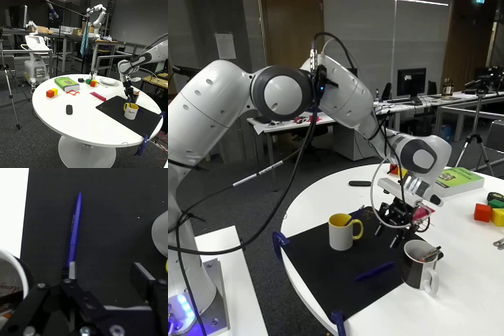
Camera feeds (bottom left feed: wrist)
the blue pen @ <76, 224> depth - 237 millimeters
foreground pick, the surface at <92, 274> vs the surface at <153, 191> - the surface at <92, 274>
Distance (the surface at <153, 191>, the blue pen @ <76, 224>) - 149 millimeters
